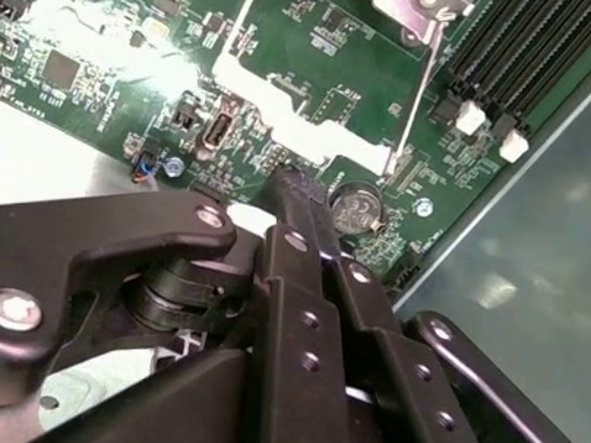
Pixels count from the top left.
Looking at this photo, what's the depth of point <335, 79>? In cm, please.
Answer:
21.2 centimeters
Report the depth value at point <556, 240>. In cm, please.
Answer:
19.7 centimeters
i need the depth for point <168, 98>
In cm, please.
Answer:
21.0 centimeters
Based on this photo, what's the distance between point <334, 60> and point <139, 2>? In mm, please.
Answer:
69 millimeters
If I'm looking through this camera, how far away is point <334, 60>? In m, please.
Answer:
0.208 meters
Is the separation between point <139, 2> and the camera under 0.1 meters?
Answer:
no
